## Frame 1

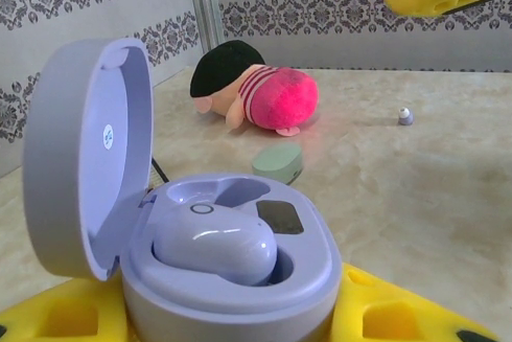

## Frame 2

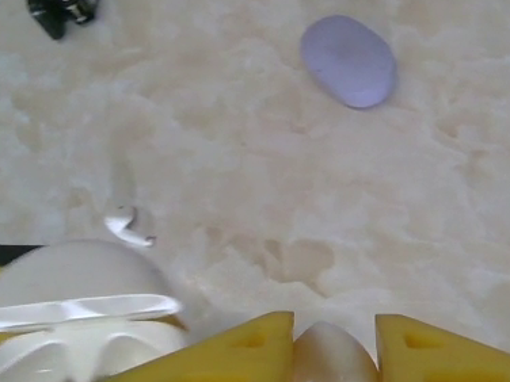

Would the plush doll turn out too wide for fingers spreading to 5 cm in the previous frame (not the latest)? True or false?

True.

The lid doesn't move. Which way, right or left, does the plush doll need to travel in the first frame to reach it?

left

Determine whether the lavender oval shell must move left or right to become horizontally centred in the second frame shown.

left

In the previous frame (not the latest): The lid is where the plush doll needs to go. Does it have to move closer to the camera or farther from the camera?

closer

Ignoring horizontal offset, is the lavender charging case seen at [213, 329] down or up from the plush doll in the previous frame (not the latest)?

down

